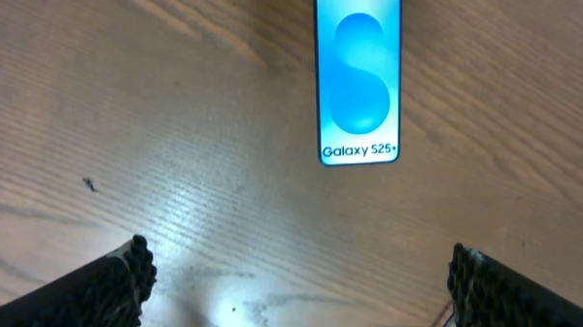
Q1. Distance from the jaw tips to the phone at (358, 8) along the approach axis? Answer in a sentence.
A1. In the pointing direction, the distance still to close between the jaws and the phone at (358, 8) is 8.6 in.

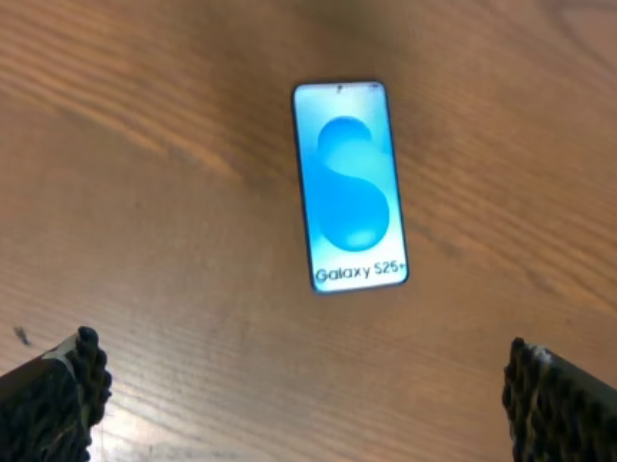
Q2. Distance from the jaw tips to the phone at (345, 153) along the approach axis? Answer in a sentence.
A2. In the pointing direction, the distance still to close between the jaws and the phone at (345, 153) is 10.3 in.

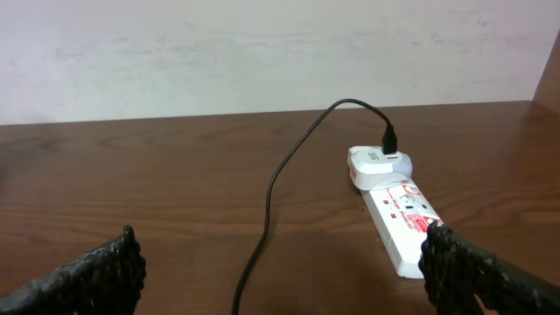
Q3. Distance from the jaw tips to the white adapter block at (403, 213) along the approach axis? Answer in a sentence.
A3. In the pointing direction, the distance still to close between the jaws and the white adapter block at (403, 213) is 6.9 in.

